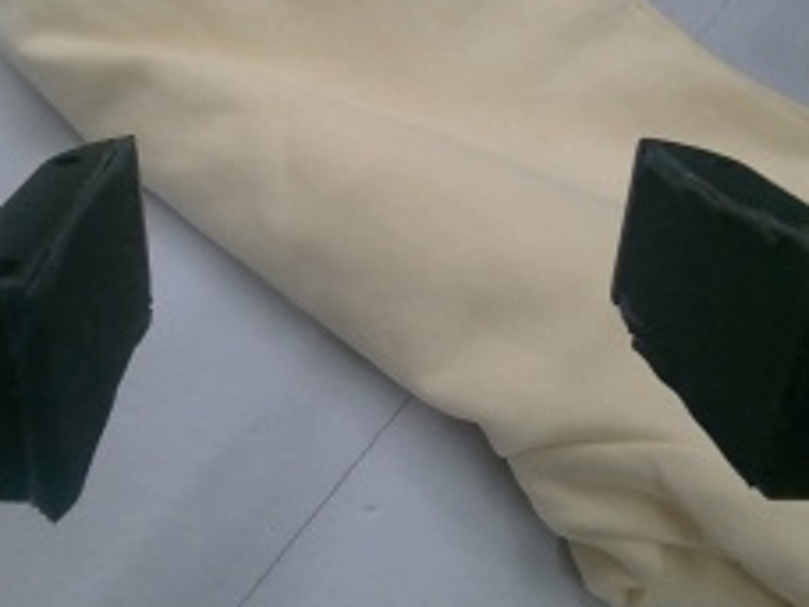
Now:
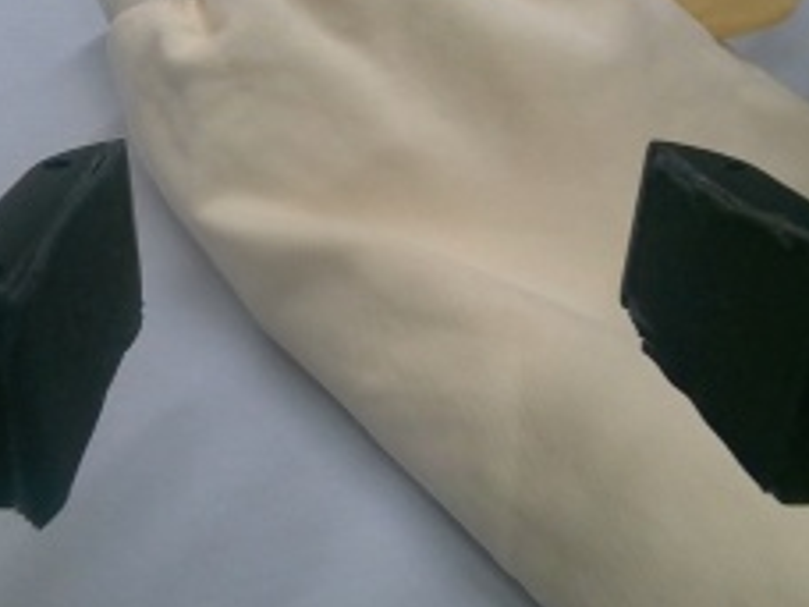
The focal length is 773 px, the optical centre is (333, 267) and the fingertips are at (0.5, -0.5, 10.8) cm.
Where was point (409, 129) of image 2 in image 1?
out of view
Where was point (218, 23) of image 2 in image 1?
out of view
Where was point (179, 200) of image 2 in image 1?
[3, 39]
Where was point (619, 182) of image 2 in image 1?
[386, 12]
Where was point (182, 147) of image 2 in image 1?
out of view
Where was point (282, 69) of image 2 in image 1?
out of view
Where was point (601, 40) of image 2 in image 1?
out of view
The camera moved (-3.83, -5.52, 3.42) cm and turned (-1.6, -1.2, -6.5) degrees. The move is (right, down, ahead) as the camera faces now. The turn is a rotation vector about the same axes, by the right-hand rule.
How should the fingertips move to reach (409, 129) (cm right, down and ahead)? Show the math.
In image 1: out of view, so can't triangulate
Depth by eye ≈ 16.2 cm
Right of the camera = (x - centre x) · depth / focal length = (409 - 333) · 16.2 / 773 = 1.6 cm
Down from the camera = (y - centre y) · depth / focal length = (129 - 267) · 16.2 / 773 = -2.9 cm
From the fingertips = (right, down, depth) - fingertips = (1.6, -2.9, 16.2) - (0.5, -0.5, 10.8) = (1.1, -2.4, 5.4) cm
Would the fingertips close on that exact spot? no
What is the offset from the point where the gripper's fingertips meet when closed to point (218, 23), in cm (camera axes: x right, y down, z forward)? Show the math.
In image 1: out of view, so can't triangulate
Depth by eye ≈ 15.0 cm
Right of the camera = (x - centre x) · depth / focal length = (218 - 333) · 15.0 / 773 = -2.2 cm
Down from the camera = (y - centre y) · depth / focal length = (23 - 267) · 15.0 / 773 = -4.7 cm
From the fingertips = (right, down, depth) - fingertips = (-2.2, -4.7, 15.0) - (0.5, -0.5, 10.8) = (-2.7, -4.2, 4.2) cm
Would the fingertips close on that exact spot? no
